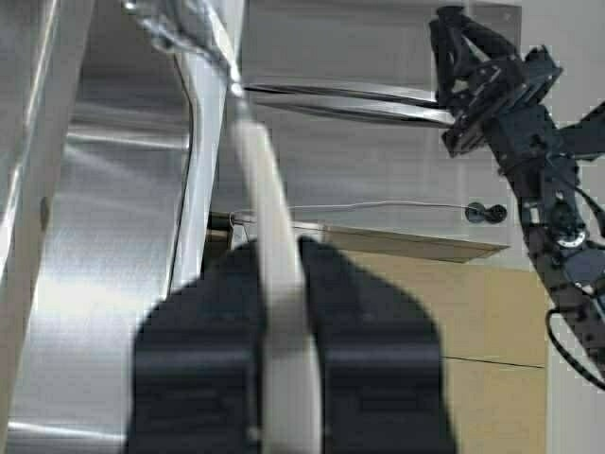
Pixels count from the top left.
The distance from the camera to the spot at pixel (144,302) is 0.62m.
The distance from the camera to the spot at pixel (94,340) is 0.60m.
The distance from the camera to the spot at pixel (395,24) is 1.67m.
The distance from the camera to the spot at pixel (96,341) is 0.60m.
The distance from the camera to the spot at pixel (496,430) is 1.78m.
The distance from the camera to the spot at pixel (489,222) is 1.60m.
